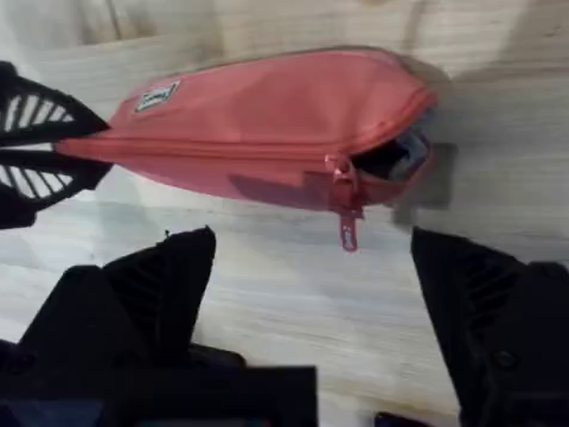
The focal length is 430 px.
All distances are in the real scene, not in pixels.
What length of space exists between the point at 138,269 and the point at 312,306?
0.742 ft

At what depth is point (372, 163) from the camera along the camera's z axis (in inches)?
8.48

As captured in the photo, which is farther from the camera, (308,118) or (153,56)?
(153,56)

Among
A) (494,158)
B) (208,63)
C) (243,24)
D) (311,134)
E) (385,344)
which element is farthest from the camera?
(385,344)

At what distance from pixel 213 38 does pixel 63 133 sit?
115mm

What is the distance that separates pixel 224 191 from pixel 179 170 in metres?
0.028

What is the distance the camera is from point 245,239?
36.0cm

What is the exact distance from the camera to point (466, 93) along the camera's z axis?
0.789 ft

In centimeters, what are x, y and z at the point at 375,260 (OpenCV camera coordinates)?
(6.6, 3.4, 31.2)

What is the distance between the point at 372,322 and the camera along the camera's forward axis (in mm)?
336

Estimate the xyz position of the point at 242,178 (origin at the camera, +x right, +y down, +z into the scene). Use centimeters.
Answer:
(-2.2, -1.8, 22.8)

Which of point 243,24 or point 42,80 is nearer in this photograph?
point 243,24

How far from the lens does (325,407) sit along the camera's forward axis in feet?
1.310

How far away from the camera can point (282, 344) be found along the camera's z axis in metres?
0.390

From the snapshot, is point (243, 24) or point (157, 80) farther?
point (157, 80)

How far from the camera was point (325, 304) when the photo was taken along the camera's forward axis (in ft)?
1.148

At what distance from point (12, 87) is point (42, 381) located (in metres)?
0.201

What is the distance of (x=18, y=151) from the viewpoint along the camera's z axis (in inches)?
10.02

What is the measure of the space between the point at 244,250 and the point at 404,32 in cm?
20.8

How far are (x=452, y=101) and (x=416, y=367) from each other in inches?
8.10

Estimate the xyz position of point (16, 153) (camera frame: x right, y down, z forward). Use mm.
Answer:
(-151, -34, 253)

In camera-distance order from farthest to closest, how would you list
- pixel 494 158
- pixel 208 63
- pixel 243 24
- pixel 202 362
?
pixel 202 362, pixel 208 63, pixel 243 24, pixel 494 158

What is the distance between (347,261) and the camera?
324mm
